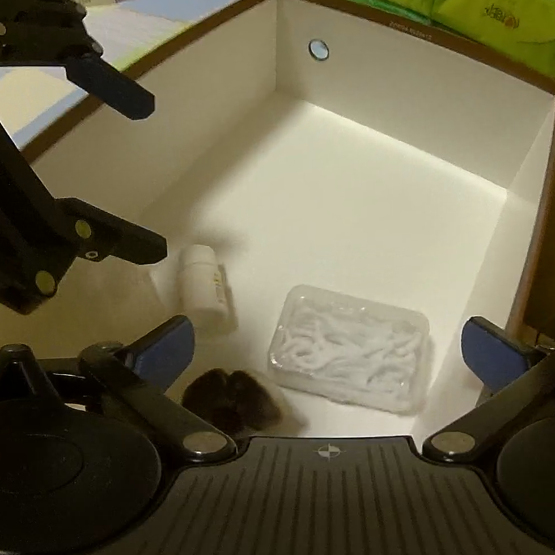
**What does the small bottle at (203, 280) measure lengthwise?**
57 mm

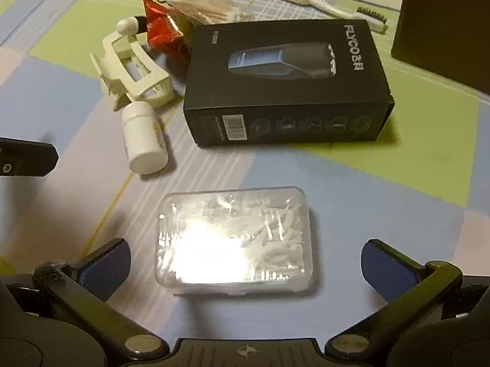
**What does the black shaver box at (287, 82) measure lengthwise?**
127 mm

